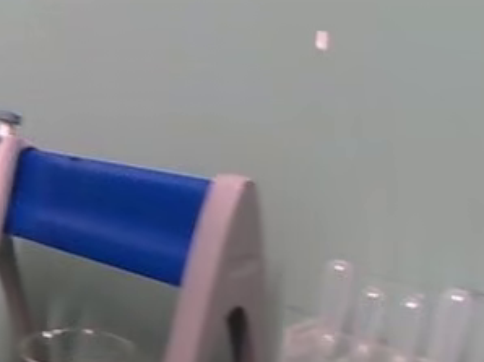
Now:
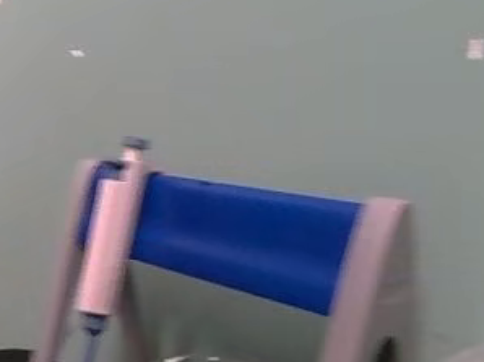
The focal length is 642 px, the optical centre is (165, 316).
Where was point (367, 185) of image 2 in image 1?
[231, 165]
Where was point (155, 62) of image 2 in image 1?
[38, 39]
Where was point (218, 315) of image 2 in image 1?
[100, 291]
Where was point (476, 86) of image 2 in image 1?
[322, 74]
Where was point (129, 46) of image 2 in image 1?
[13, 21]
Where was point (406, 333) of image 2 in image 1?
[253, 304]
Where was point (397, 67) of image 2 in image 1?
[255, 53]
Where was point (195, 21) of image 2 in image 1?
[75, 0]
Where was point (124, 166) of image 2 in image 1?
out of view
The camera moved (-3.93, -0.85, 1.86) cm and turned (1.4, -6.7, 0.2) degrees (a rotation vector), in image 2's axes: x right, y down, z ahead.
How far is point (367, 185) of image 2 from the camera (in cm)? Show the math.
In image 1: (231, 165)
Lens distortion: small
With the camera's turn undone = (231, 165) rotated by (-1.4, 6.7, -0.2) degrees = (307, 178)
Disparity in x = 307 - 367 = -60 px
Pixels from centre = 307 - 165 = 142 px
Depth = (focal length × move right - pixels from centre × move ahead) / disparity = (642 × (-3.93) - 142 × 1.86) / (-60) = (-2523.06 - 264.12) / (-60) = -2787.18 / (-60) = 46.5 cm
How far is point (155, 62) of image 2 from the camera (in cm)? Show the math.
In image 1: (38, 39)
Lens distortion: small
With the camera's turn undone = (38, 39) rotated by (-1.4, 6.7, -0.2) degrees = (115, 62)
Disparity in x = 115 - 155 = -40 px
Pixels from centre = 115 - 165 = -50 px
Depth = (focal length × move right - pixels from centre × move ahead) / disparity = (642 × (-3.93) - (-50) × 1.86) / (-40) = (-2523.06 - (-93)) / (-40) = -2430.06 / (-40) = 60.8 cm
